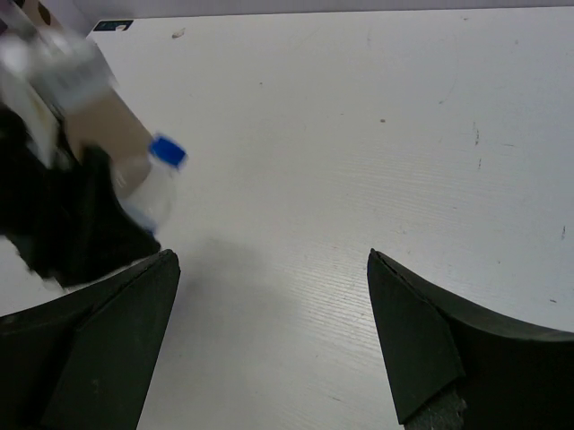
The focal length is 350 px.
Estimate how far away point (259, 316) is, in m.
0.37
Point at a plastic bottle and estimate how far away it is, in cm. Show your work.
Pixel: (144, 184)
Edge pixels: (129, 158), (174, 199)
Span in pixels = √((174 − 129)² + (199 − 158)²) = 61 px
Actual span ≈ 8.6 cm
Depth = focal length × actual span ÷ span in pixels = 350 × 8.6 ÷ 61 = 49.3 cm
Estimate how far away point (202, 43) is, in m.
0.64
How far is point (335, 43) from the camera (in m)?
0.54
